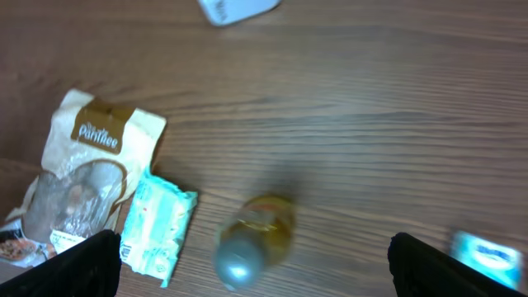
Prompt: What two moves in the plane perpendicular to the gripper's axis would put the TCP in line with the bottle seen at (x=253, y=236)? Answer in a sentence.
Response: Shift 0.5 centimetres left and 4.5 centimetres down.

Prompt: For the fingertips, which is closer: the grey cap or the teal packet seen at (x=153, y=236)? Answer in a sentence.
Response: Go with the grey cap.

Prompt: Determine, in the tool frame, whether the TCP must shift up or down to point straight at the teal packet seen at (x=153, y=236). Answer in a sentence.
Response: Move the gripper down.

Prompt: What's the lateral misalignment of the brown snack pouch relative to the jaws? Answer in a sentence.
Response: It comes to 20.2 centimetres left.

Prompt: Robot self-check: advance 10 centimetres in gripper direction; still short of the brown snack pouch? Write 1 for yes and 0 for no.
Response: 1

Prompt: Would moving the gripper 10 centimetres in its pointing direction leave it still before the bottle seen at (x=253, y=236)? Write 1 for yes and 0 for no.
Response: 0

